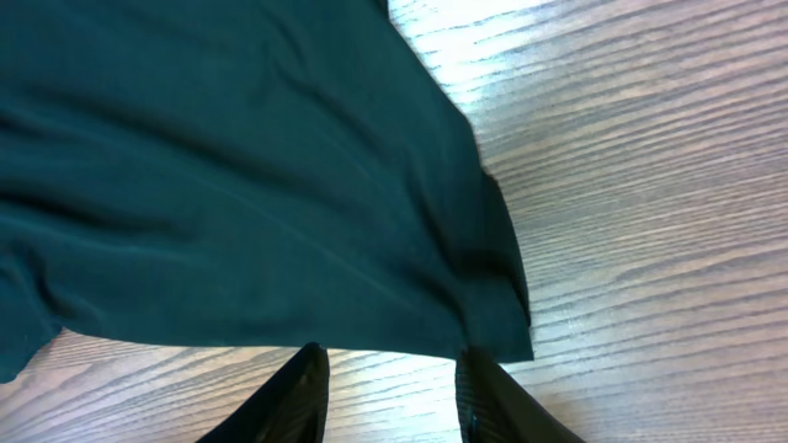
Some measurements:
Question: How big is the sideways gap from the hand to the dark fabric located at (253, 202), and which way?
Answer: About 8.8 cm to the left.

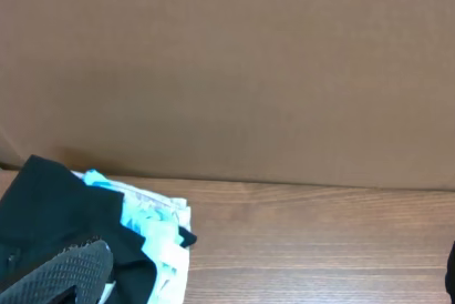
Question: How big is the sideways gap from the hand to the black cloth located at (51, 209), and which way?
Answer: About 27.9 cm to the left.

